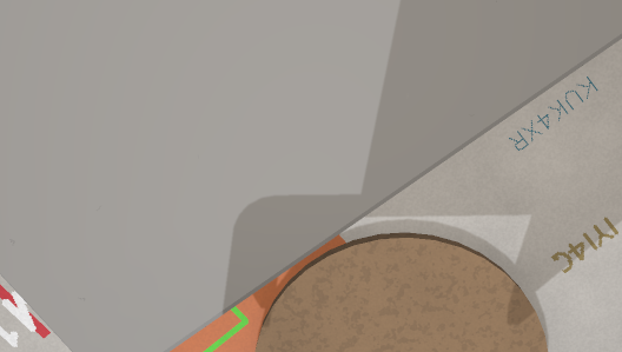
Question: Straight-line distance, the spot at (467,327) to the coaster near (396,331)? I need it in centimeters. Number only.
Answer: 2.0

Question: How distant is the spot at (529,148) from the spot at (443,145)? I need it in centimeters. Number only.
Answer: 9.0

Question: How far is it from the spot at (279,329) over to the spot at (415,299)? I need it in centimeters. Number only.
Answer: 4.0

